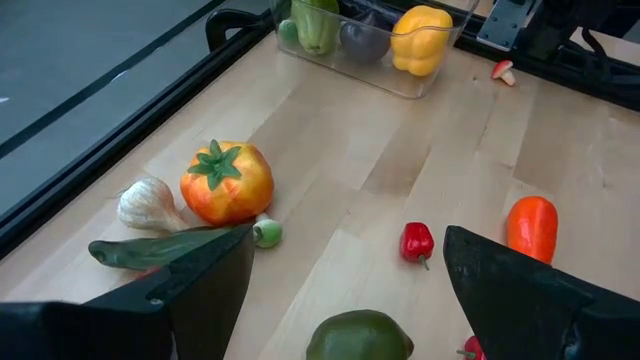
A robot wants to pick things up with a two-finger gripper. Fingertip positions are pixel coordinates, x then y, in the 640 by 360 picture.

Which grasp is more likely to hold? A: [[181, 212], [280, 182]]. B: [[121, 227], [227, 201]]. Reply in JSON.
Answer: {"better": "A", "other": "finger_hits_object"}

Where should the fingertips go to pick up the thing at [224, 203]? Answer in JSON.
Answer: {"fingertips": [[178, 201], [279, 192]]}

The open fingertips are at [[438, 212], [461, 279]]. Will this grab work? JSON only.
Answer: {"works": false, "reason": "misses"}

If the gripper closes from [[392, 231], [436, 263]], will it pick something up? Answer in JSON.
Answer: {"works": true}

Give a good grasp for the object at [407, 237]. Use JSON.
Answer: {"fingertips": [[388, 243], [438, 246]]}

